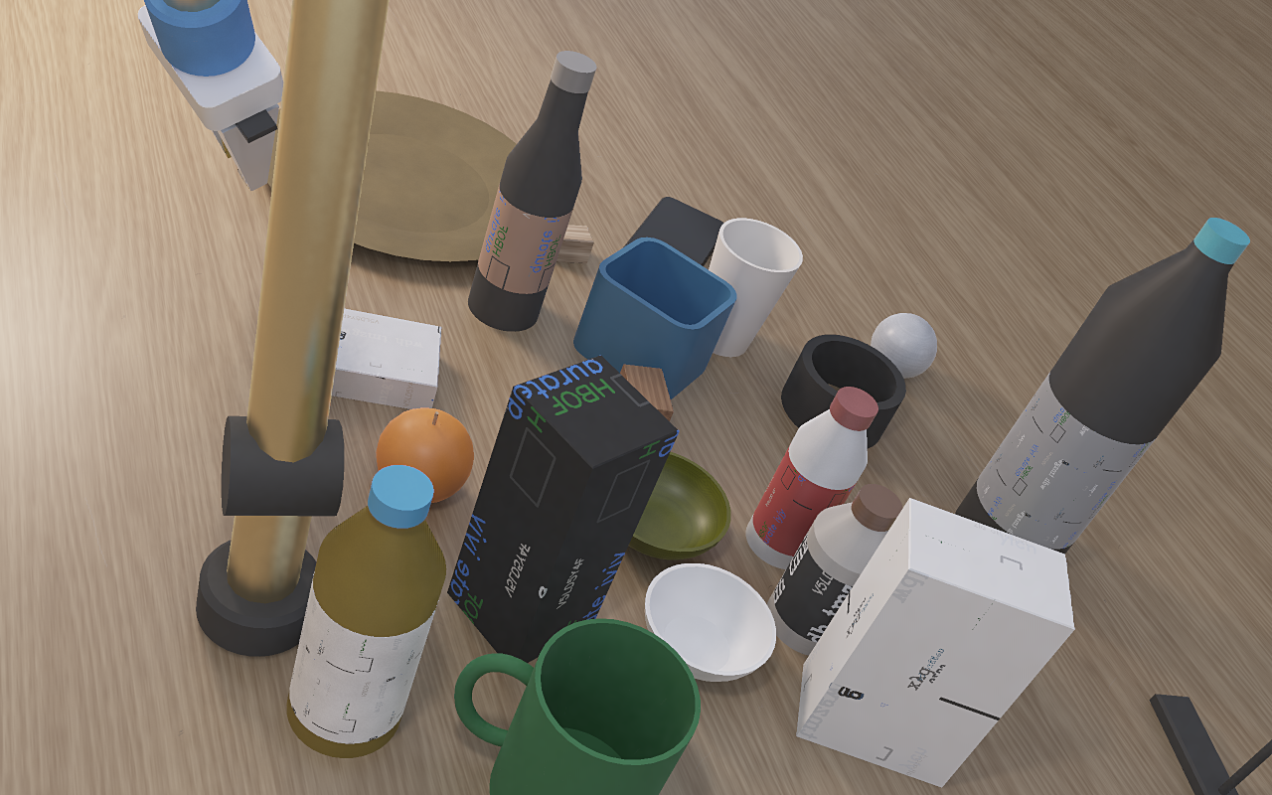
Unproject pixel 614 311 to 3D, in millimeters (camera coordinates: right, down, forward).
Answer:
(-17, -68, 1000)

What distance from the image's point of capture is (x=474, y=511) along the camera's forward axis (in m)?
0.765

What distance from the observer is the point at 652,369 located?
3.255 ft

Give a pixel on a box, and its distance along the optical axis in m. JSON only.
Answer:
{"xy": [557, 504], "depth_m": 0.703}

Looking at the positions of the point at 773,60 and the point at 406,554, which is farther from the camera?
the point at 773,60

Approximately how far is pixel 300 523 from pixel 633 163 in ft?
2.299

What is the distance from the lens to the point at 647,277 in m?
1.075

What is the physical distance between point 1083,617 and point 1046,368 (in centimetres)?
33.1

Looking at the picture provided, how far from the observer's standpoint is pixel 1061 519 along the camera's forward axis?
3.112 ft

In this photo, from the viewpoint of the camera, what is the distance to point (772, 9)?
1.717 meters

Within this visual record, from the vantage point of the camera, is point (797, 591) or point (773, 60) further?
point (773, 60)

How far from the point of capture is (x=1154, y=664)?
38.21 inches

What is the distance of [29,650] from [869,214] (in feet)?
3.124

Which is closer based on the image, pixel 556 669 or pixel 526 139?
pixel 556 669

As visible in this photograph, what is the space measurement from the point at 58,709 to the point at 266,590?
123 mm

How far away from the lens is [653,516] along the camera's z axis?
3.017ft

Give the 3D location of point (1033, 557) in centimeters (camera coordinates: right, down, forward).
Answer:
(23.5, 9.5, 74.9)

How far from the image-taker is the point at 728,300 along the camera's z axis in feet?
3.350
